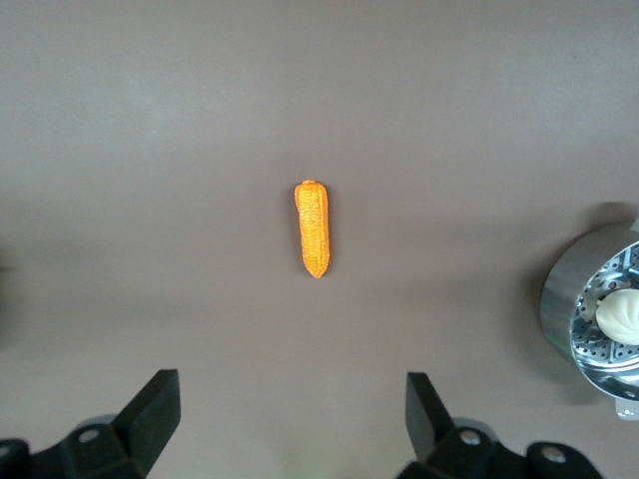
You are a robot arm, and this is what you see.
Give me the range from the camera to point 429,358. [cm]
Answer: Roughly 59.6 centimetres.
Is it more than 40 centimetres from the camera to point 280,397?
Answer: Yes.
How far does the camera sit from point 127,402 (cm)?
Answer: It's roughly 62.8 centimetres from the lens.
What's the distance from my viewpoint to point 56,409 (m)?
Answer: 0.635 metres from the camera.
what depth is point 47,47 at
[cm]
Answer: The camera is 50.3 centimetres from point 47,47.
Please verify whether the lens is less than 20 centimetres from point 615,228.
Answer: No.
